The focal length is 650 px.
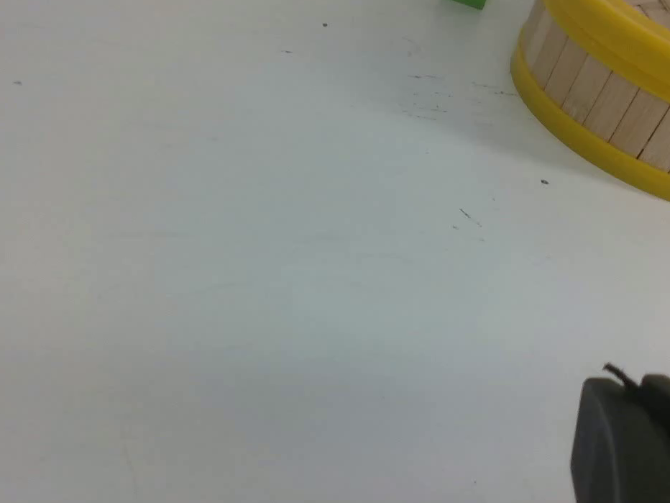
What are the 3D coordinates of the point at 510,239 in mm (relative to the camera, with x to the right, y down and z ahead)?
(86, -6, 312)

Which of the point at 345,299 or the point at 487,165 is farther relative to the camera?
the point at 487,165

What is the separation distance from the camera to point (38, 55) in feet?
1.152

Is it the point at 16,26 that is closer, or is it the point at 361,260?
the point at 361,260

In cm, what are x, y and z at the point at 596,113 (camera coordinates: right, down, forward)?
(14.8, -7.8, 36.1)

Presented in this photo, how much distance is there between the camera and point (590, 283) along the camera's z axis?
0.299m

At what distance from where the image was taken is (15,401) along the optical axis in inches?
8.43

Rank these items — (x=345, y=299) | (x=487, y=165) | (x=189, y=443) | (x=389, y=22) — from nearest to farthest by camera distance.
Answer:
(x=189, y=443)
(x=345, y=299)
(x=487, y=165)
(x=389, y=22)

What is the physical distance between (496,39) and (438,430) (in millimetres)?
326

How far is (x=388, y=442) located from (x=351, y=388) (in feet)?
0.080

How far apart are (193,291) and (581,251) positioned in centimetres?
18.7

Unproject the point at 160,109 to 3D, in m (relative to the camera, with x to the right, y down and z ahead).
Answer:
(-0.088, -0.072, 0.337)

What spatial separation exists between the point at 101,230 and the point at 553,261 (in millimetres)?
203

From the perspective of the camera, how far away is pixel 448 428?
9.10 inches

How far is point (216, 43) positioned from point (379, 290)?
20.1 centimetres

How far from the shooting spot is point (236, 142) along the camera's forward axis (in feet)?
1.077

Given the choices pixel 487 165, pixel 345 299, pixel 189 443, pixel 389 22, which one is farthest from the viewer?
pixel 389 22

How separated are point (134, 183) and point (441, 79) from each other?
0.208m

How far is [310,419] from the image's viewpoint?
225 millimetres

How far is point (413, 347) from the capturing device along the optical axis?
254 mm

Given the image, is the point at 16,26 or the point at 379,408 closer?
the point at 379,408

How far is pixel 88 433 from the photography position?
21.0 centimetres

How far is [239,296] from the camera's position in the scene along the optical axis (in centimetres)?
25.9
